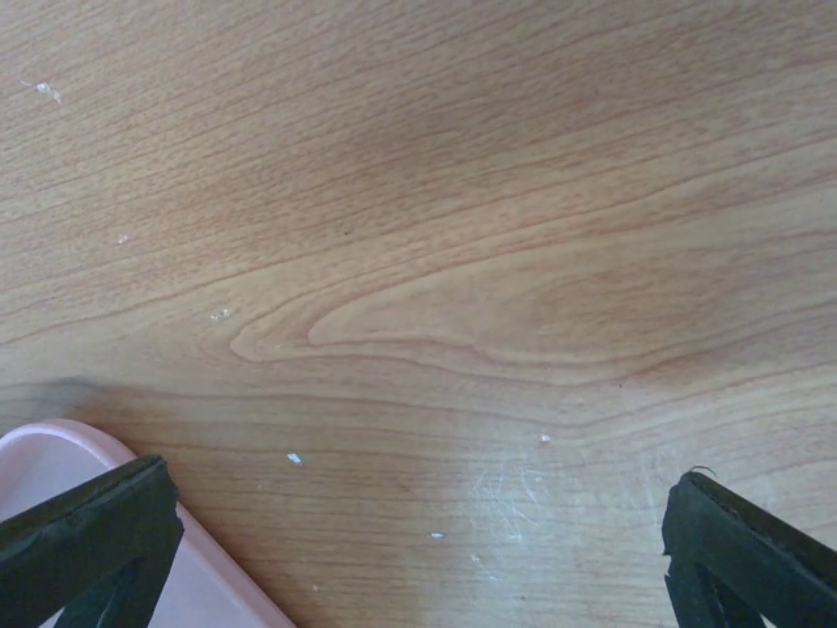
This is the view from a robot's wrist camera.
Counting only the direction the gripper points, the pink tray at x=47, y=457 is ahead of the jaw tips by six centimetres.
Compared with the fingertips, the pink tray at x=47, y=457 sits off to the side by thirteen centimetres to the left.
